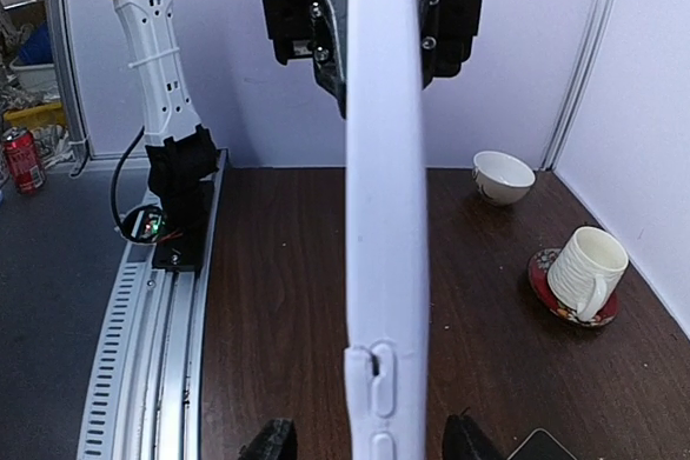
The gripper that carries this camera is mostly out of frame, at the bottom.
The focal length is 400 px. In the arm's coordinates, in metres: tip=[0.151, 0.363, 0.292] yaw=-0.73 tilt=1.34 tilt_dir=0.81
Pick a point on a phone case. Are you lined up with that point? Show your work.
Phone case: pixel (389, 238)
Going straight down, the gripper lands at: (369, 438)
Offset right in the picture ≈ -0.005 m, after correcting for the viewing angle (in raw pixels, the point is right of the landing spot)
Offset up in the picture ≈ 0.002 m
Picture right, in the arm's axes = (cos(yaw), sin(yaw)) = (cos(-0.73), sin(-0.73)) = (0.745, -0.667)
Picture up, in the arm's axes = (-sin(yaw), cos(yaw)) = (0.667, 0.745)
Move = offset right * picture right + offset up * picture up = -0.005 * (0.745, -0.667) + 0.002 * (0.667, 0.745) = (-0.002, 0.005) m
Target = tip + move = (0.151, 0.363) + (-0.002, 0.005) = (0.149, 0.368) m
Distance to move = sqrt((-0.002)^2 + 0.005^2) = 0.005 m
Lined up (within 0.02 m)? 0.005 < 0.02, so yes
